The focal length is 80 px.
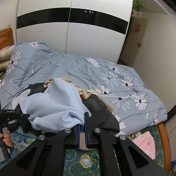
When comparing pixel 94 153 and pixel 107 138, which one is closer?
pixel 107 138

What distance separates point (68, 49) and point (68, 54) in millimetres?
301

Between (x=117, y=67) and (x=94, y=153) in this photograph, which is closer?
(x=94, y=153)

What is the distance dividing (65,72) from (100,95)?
412mm

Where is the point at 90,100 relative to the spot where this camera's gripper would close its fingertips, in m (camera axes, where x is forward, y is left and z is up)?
(0.270, -0.022, -0.014)

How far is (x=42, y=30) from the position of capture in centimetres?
98.1

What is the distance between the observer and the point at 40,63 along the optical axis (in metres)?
0.802

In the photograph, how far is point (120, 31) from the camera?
3.912 feet

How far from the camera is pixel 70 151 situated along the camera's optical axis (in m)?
0.345

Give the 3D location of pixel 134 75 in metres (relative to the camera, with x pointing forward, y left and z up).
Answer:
(1.048, -0.673, 0.186)

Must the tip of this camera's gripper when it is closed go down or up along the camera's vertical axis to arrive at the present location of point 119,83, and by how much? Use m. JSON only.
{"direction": "up", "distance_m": 0.096}

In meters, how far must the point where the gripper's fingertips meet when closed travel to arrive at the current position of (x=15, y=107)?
0.433

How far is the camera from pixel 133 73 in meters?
1.079

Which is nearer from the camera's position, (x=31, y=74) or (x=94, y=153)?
(x=94, y=153)

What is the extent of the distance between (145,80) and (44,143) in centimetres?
262.0

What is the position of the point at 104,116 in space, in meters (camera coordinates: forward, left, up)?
(0.388, -0.084, -0.138)

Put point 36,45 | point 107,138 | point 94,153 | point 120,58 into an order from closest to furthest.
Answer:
point 107,138 < point 94,153 < point 36,45 < point 120,58

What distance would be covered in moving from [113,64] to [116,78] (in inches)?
13.44

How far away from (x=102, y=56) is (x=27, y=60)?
4.251 feet

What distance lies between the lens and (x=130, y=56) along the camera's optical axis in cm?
254.4

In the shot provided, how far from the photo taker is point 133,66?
7.938ft

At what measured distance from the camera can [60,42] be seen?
1232 mm

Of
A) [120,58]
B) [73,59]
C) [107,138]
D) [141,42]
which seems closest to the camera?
[107,138]

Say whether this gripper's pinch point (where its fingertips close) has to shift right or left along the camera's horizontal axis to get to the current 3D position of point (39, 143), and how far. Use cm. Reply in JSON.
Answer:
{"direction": "left", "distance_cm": 3.3}

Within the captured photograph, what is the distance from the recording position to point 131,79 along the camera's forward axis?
2.821 feet

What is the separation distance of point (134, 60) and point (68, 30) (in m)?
2.257

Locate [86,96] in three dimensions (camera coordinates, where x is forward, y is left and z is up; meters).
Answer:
(0.384, 0.005, -0.038)
